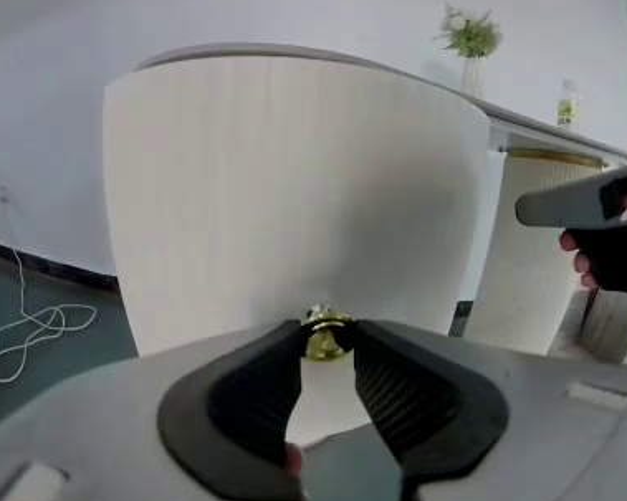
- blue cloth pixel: Not in frame.
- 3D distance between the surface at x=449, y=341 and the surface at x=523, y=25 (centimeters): 137
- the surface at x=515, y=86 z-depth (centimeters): 69
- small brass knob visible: Y.
